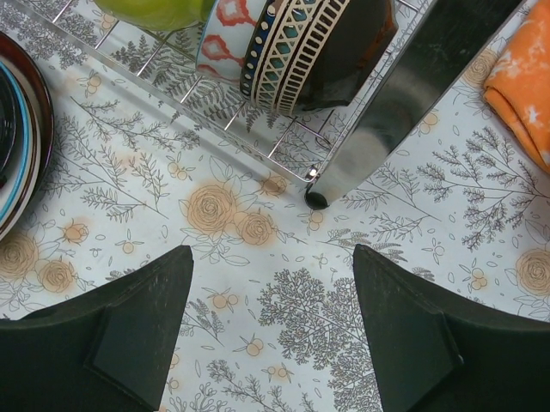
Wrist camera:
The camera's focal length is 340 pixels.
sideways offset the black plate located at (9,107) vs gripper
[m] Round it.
0.20 m to the left
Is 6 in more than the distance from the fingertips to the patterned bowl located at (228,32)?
Yes
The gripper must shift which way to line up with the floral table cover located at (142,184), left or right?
Left
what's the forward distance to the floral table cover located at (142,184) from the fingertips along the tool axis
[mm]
120 mm
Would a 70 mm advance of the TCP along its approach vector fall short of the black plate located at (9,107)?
Yes
